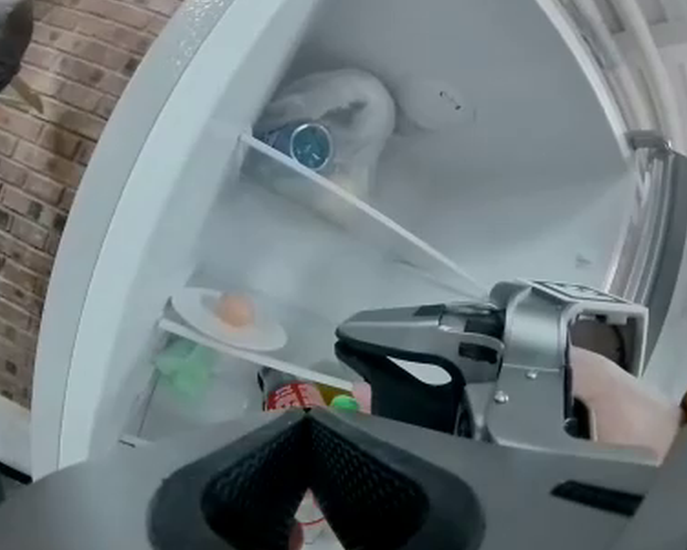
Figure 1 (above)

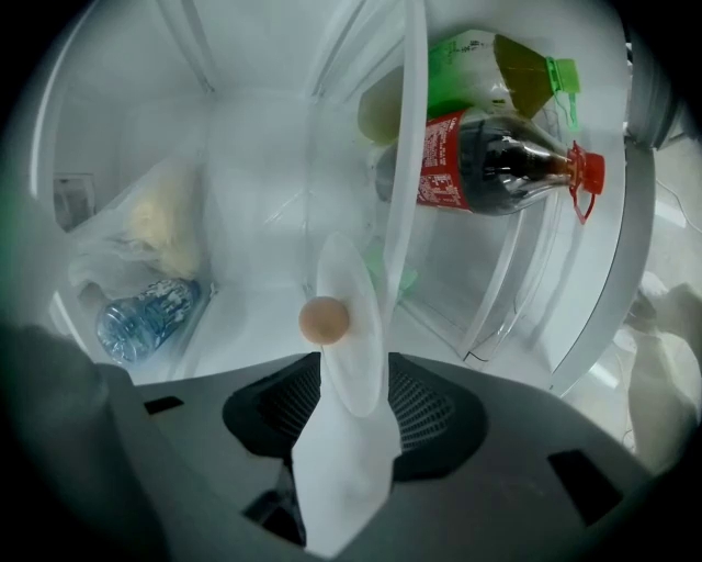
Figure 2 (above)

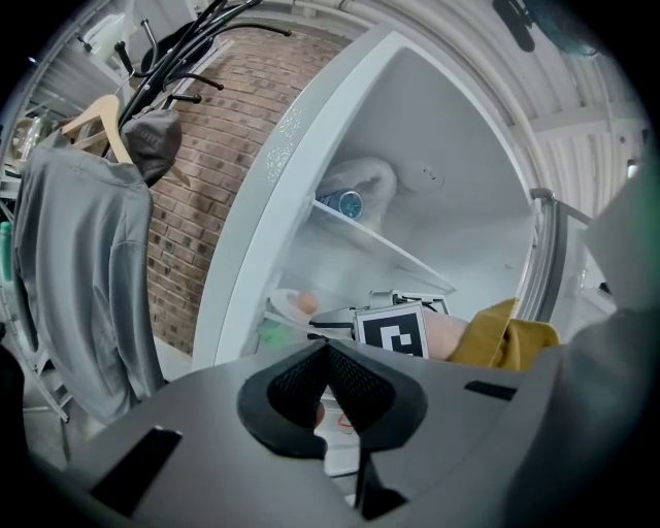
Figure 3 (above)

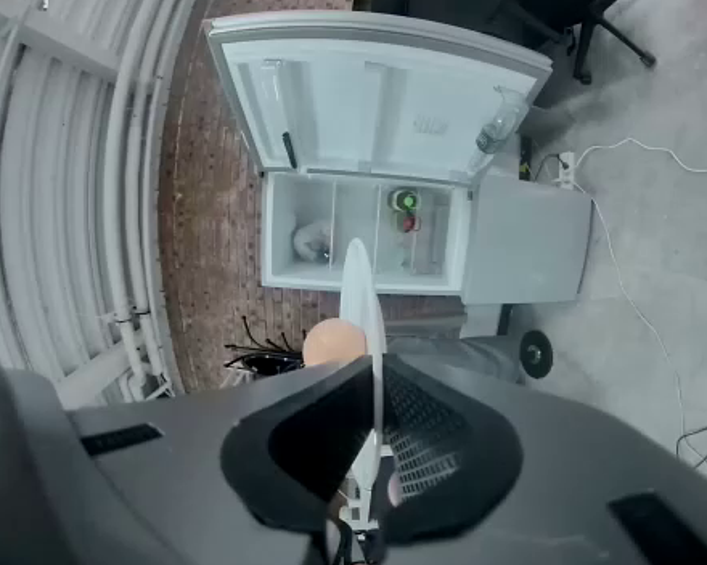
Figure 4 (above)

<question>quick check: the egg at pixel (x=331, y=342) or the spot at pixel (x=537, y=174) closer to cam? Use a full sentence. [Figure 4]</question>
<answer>For the egg at pixel (x=331, y=342) versus the spot at pixel (x=537, y=174), closer to the camera is the egg at pixel (x=331, y=342).</answer>
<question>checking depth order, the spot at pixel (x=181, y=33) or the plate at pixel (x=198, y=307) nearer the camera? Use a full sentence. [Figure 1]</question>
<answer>From the camera's viewpoint, the closer of the spot at pixel (x=181, y=33) and the plate at pixel (x=198, y=307) is the spot at pixel (x=181, y=33).</answer>
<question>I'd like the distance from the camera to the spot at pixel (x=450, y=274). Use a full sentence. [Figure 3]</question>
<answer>By my estimate, the spot at pixel (x=450, y=274) is 362 millimetres from the camera.</answer>
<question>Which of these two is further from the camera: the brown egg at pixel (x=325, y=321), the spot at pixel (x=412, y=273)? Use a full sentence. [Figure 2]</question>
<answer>As for the brown egg at pixel (x=325, y=321) and the spot at pixel (x=412, y=273), the farther away is the spot at pixel (x=412, y=273).</answer>
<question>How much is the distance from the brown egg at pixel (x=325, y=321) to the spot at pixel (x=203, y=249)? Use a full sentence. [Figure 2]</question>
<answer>As the crow flies, the brown egg at pixel (x=325, y=321) to the spot at pixel (x=203, y=249) is 285 millimetres.</answer>
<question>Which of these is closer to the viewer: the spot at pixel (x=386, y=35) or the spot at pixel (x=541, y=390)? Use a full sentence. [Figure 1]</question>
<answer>Weighing the spot at pixel (x=386, y=35) against the spot at pixel (x=541, y=390) for camera distance, the nearer is the spot at pixel (x=541, y=390).</answer>
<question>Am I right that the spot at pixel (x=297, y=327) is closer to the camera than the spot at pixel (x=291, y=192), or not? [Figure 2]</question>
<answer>Yes</answer>
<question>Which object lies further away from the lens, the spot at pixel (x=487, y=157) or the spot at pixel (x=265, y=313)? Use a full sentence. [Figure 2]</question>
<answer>Comparing the spot at pixel (x=487, y=157) with the spot at pixel (x=265, y=313), the object at greater depth is the spot at pixel (x=265, y=313).</answer>
